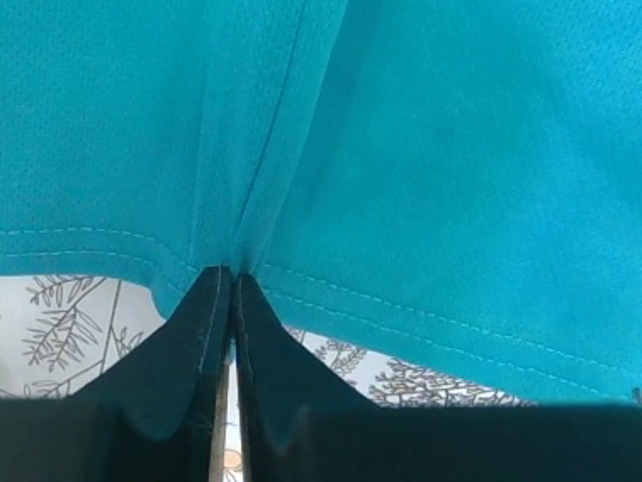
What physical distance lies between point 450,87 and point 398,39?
0.051ft

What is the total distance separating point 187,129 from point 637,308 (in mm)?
116

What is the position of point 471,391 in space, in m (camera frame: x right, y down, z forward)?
(0.041, 0.042, 0.195)

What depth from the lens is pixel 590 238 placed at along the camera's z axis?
0.16 meters

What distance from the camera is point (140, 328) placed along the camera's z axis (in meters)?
0.19

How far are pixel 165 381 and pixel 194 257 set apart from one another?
2.73 inches

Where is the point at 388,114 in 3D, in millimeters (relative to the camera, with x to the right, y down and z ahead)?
(14, -27, 145)

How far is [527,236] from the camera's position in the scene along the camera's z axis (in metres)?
0.16

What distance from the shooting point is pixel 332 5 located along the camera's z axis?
4.84 inches

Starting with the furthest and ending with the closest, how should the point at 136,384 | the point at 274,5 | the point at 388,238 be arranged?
1. the point at 388,238
2. the point at 274,5
3. the point at 136,384

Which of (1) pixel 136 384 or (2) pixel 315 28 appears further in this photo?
(2) pixel 315 28

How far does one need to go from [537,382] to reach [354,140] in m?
0.09

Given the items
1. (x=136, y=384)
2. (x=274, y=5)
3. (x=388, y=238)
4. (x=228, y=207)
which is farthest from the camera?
(x=388, y=238)

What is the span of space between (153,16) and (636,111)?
3.93 inches

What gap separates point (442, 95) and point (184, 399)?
0.301ft

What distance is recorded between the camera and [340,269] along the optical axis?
6.64 inches

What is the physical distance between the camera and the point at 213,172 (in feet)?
0.46

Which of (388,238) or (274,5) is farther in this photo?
(388,238)

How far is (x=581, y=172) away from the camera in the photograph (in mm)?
151

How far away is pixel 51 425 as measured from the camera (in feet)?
0.10

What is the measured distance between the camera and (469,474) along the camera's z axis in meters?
0.03

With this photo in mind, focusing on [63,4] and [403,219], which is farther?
[403,219]

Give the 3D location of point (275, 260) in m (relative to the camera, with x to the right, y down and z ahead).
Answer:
(-0.011, 0.005, 0.166)
